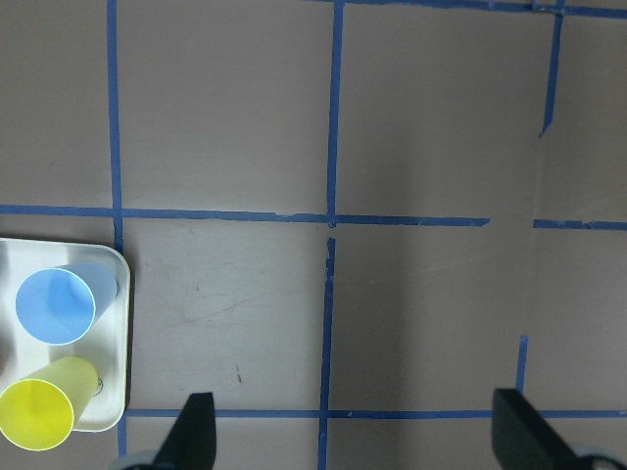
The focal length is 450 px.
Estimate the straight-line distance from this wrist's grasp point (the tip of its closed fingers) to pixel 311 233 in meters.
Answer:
0.37

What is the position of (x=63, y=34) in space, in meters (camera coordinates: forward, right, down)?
(0.480, -0.268, -0.215)

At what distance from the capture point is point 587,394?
568 mm

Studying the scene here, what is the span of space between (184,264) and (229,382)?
151mm

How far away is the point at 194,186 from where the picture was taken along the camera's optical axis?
1.669 ft

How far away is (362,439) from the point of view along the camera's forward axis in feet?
1.84

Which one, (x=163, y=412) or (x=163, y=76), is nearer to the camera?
(x=163, y=76)

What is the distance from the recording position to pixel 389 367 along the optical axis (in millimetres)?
550

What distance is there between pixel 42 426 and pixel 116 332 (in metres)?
0.12

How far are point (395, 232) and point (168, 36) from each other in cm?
32.8

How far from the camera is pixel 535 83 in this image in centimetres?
51.1

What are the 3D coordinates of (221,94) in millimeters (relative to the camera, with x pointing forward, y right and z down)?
(496, -103, -156)

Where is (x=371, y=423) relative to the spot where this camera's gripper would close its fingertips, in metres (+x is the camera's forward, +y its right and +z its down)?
(0.398, 0.056, 0.172)

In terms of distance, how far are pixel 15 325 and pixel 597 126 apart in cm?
70.6

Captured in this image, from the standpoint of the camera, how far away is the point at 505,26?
50.1 centimetres

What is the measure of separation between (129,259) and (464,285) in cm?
39.0

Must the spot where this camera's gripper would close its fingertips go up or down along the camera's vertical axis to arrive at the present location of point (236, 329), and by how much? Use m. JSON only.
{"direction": "down", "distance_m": 0.051}

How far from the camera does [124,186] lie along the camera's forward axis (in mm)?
505

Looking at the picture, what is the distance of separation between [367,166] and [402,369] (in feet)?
0.81

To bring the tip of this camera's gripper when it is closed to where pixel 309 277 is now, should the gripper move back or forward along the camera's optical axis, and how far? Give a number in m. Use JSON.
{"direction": "forward", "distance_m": 0.369}

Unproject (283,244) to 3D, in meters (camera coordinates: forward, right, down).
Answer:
(0.523, -0.038, 0.009)

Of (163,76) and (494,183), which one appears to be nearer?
(163,76)

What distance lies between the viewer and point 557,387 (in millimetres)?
565

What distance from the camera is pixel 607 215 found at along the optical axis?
0.54 m
